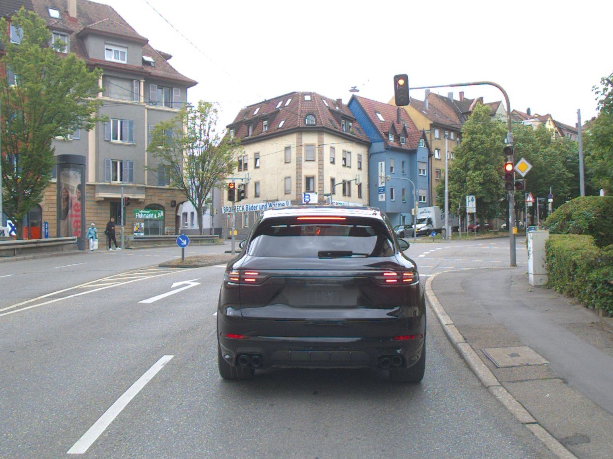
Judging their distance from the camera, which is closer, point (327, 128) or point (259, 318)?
point (259, 318)

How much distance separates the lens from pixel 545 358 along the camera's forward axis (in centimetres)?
674

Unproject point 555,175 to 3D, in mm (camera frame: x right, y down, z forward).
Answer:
(26127, -5375, 67803)

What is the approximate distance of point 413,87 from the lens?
2255cm

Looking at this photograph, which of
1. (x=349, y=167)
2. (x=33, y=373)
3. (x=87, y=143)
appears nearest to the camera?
(x=33, y=373)

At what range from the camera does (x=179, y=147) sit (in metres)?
57.8

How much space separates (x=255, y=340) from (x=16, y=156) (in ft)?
93.8

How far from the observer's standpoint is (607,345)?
23.9ft

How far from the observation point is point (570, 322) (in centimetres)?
865

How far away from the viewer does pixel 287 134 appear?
70.5m

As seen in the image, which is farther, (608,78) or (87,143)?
(87,143)

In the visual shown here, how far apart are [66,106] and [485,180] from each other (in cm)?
4514

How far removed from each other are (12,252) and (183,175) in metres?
25.9

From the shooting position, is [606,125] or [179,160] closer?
[606,125]

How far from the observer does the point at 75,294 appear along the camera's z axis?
42.9 feet

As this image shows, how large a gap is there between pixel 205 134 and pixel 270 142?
72.6 feet

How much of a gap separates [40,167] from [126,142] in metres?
25.2

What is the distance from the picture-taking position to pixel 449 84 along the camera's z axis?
70.4 ft

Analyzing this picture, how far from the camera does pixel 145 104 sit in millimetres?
54957

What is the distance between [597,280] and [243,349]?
5582 mm

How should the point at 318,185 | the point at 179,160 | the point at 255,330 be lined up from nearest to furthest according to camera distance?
the point at 255,330 < the point at 179,160 < the point at 318,185

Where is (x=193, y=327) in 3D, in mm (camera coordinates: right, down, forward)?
(-1593, 1318, 9190)

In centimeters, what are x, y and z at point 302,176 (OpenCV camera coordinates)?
(-39, -538, 6901)
